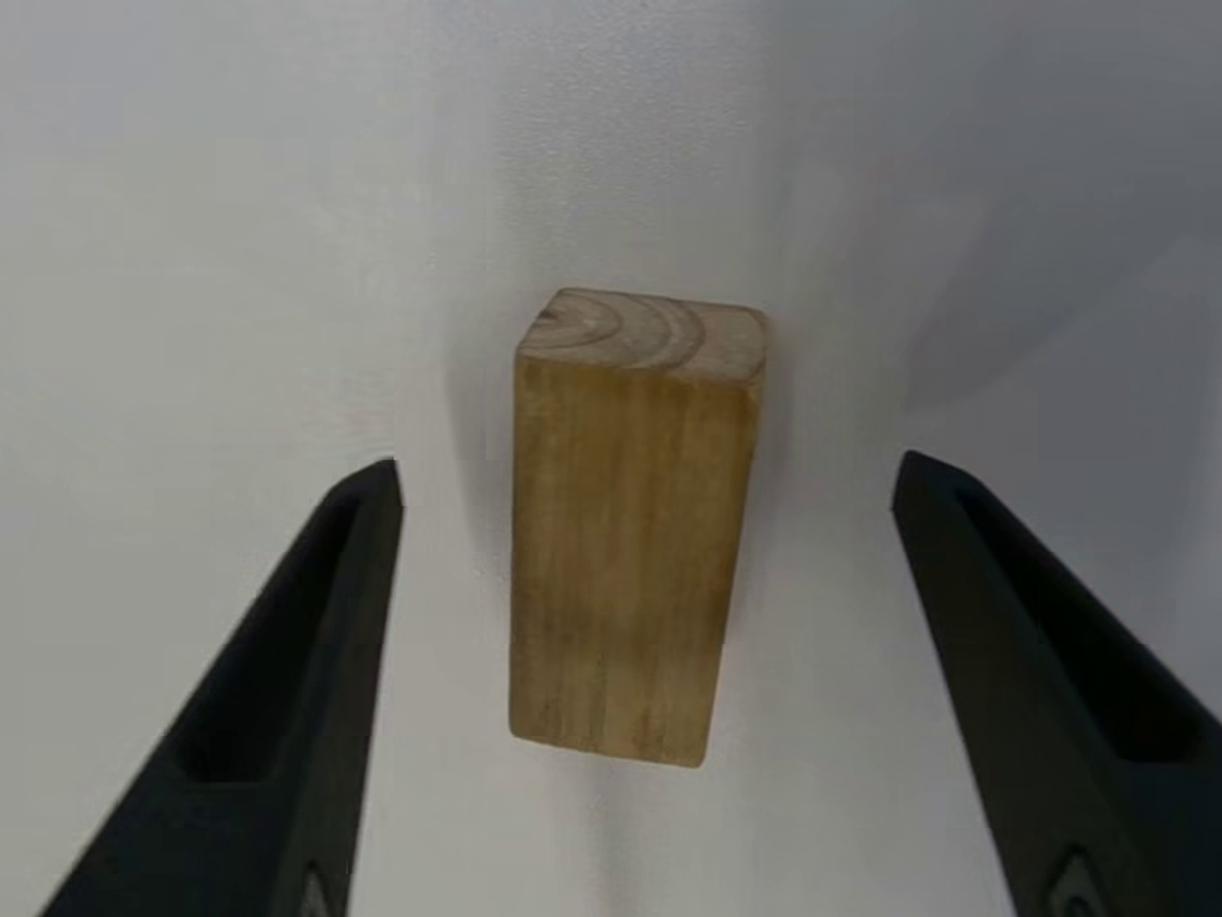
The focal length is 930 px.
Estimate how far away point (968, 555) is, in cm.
9.9
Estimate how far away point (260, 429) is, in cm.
15.4
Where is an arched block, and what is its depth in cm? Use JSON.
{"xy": [634, 533], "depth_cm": 11.0}
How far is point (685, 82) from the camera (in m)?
0.12
